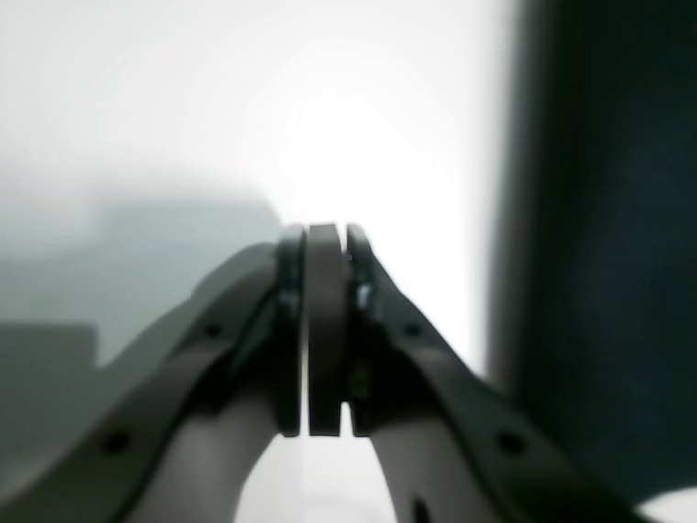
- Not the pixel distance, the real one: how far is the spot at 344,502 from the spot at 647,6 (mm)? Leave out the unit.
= 160
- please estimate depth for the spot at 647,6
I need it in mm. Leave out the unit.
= 142
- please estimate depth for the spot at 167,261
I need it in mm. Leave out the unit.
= 119
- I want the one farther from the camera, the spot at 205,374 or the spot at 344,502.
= spot at 344,502
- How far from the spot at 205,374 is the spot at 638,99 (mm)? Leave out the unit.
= 140
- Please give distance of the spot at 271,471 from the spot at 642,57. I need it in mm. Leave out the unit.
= 153
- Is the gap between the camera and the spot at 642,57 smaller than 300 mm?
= yes
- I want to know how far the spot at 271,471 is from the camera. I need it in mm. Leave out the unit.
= 129
